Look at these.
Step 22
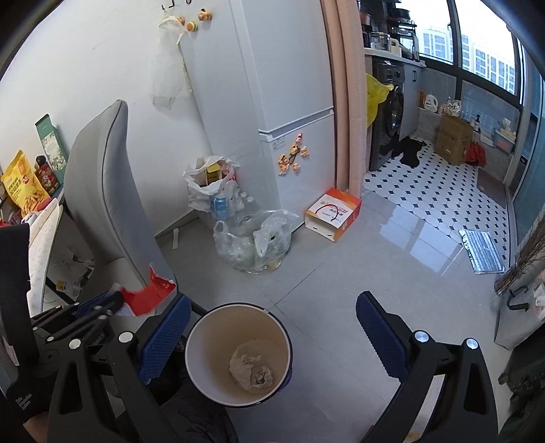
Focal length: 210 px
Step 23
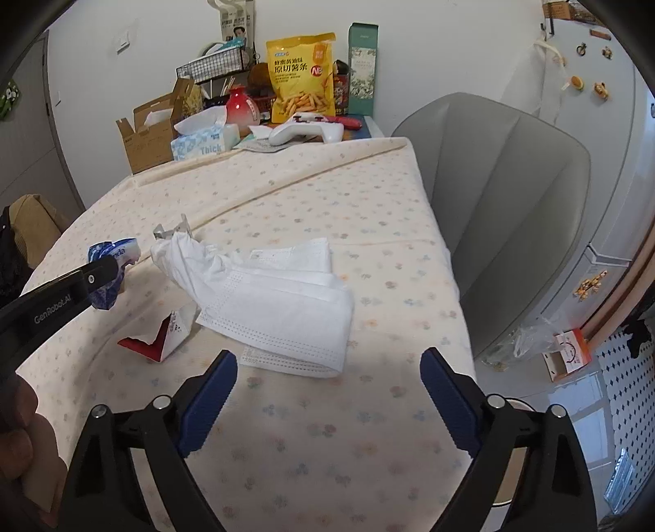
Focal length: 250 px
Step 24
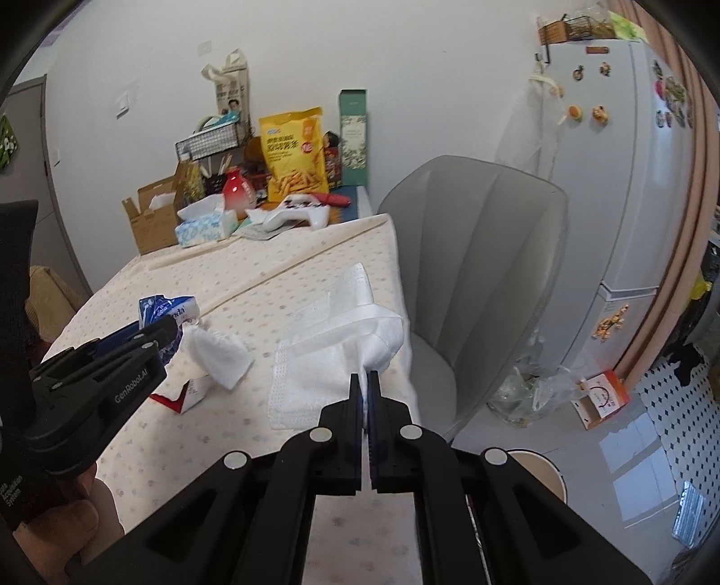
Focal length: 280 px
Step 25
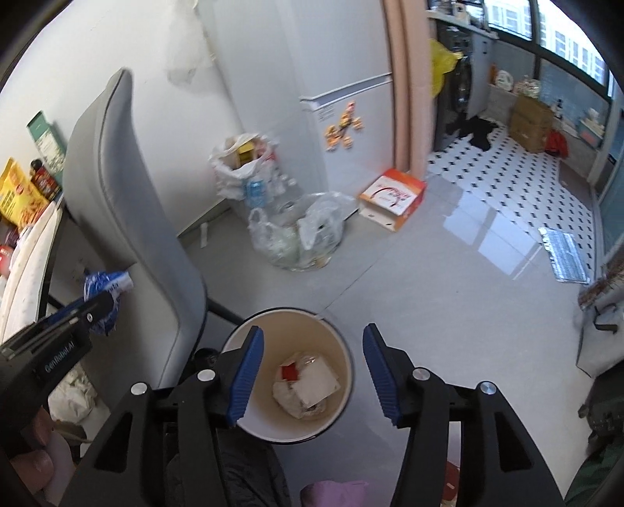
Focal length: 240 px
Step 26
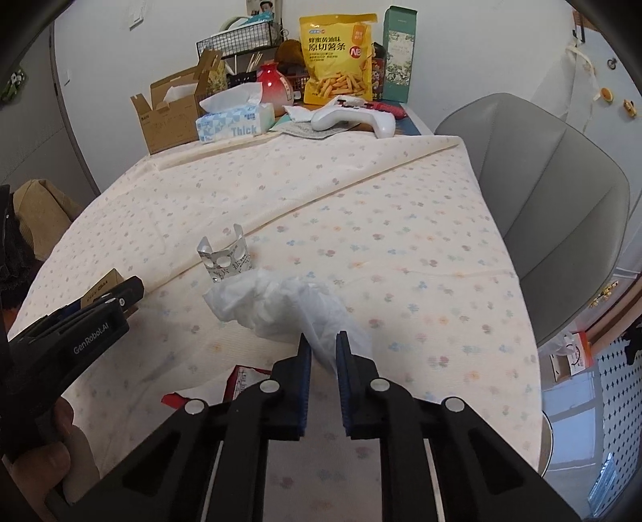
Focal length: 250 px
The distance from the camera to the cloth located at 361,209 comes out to twenty-five centimetres.
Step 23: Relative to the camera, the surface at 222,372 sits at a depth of nine centimetres.
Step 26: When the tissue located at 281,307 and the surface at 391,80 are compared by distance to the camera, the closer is the tissue located at 281,307.
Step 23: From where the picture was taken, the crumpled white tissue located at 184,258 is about seventeen centimetres away.
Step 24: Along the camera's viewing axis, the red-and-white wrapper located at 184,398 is twenty-four centimetres out.
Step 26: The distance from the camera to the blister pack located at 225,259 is seventeen centimetres.
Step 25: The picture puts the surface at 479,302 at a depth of seventy-four centimetres.
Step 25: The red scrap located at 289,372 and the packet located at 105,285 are fifty centimetres apart.
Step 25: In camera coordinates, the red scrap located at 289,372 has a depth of fifty-six centimetres.
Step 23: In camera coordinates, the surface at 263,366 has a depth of fifteen centimetres.
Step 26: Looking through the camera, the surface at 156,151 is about forty-four centimetres away.
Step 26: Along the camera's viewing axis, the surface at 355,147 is twenty-nine centimetres out.
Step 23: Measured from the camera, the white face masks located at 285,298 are sixteen centimetres away.
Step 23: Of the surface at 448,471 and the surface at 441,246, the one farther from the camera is the surface at 441,246.
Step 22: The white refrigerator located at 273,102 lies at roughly sixty-four centimetres from the camera.
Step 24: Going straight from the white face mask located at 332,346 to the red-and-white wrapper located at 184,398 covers twenty-one centimetres.
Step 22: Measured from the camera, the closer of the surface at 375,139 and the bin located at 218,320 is the bin located at 218,320.
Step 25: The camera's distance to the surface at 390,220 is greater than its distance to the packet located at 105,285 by eighty-four centimetres.
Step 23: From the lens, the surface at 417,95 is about sixty-nine centimetres away.
